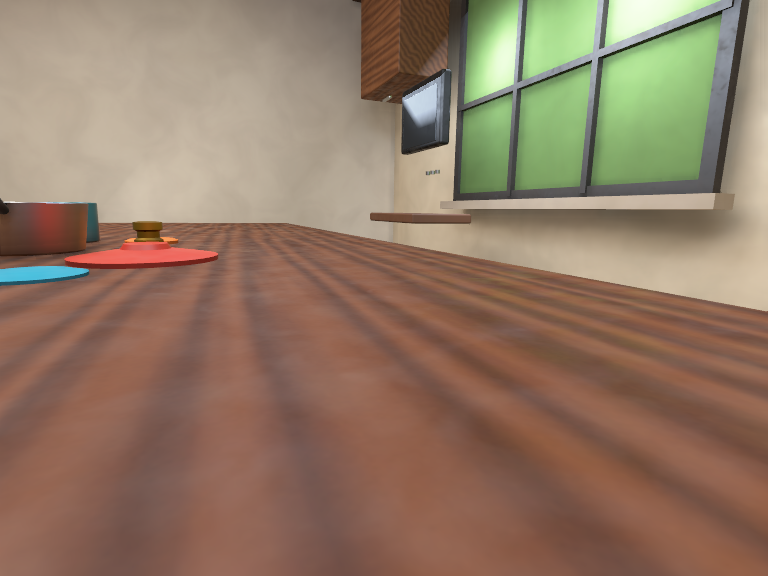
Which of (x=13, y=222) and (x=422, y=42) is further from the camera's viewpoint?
(x=422, y=42)

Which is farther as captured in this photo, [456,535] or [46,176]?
[46,176]

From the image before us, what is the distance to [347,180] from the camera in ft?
12.391

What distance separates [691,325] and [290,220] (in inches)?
139.64

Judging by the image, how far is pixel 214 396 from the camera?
182 mm

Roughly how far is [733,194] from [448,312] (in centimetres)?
149.6

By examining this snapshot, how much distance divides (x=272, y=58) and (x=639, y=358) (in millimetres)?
3802

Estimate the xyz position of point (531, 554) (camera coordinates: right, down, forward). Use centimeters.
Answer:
(3.5, 6.4, 10.0)

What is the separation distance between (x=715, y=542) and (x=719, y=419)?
8.2 centimetres

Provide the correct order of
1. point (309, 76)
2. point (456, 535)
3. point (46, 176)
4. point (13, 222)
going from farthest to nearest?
point (309, 76) > point (46, 176) > point (13, 222) > point (456, 535)

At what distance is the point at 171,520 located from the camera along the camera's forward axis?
10.9 cm

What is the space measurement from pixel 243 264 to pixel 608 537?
1.910 feet

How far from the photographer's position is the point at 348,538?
0.342ft

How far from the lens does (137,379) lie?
0.199 m

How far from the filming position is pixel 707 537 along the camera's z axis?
10.6cm

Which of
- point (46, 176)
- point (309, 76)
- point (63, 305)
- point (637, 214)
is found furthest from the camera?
point (309, 76)

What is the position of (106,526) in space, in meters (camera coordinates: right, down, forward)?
(-0.071, 0.061, 0.107)

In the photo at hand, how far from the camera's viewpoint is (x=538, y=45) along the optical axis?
81.42 inches

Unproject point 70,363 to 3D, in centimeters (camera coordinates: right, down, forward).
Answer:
(-16.3, 3.9, 21.8)

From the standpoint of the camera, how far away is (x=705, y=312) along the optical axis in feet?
1.158

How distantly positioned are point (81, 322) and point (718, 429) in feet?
1.206

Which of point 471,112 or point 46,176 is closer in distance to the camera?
point 471,112

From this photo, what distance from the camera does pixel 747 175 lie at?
4.502ft
